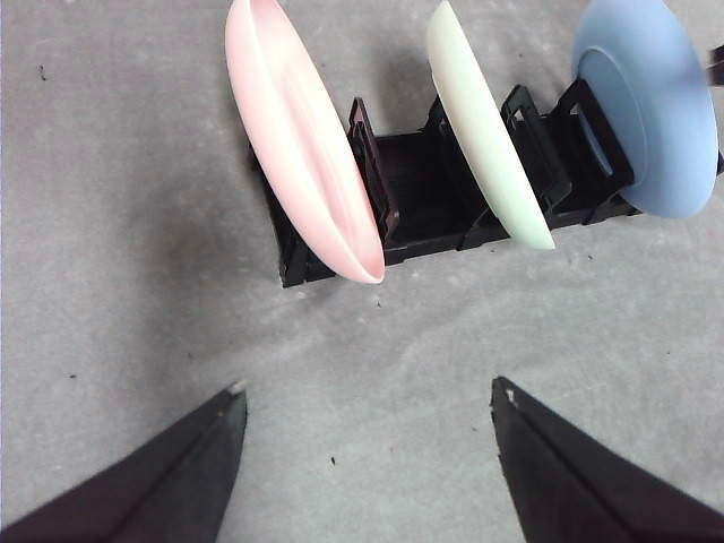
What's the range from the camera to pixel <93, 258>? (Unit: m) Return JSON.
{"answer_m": 0.37}

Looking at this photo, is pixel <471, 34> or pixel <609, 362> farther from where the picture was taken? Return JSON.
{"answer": "pixel <471, 34>"}

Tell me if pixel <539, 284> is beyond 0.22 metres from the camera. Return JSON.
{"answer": true}

